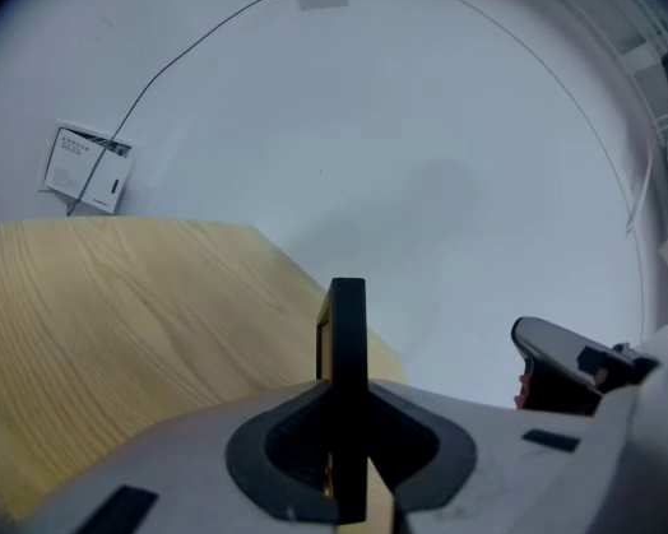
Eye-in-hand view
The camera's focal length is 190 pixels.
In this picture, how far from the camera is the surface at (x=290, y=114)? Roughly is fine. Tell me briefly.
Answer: Close to 19 in.
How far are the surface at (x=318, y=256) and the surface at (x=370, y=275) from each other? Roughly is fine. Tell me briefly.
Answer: About 6 in.
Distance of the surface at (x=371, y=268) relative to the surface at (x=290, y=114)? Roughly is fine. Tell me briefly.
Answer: They're about 20 in apart.
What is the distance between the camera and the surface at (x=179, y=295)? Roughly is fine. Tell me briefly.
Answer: Its depth is about 7 in.
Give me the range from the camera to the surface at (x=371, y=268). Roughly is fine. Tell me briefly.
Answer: Around 21 in.
